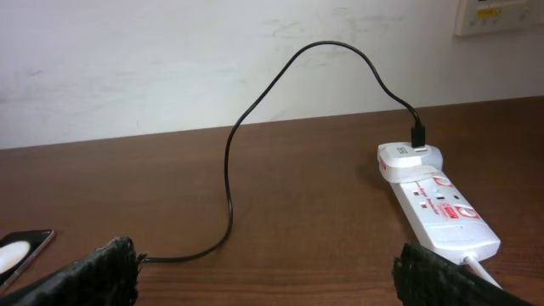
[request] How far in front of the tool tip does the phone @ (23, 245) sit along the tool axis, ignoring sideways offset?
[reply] approximately 0.203m
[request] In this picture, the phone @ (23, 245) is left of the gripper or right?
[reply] left
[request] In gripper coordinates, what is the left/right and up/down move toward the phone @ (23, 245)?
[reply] left: 0.326m, then down: 0.190m
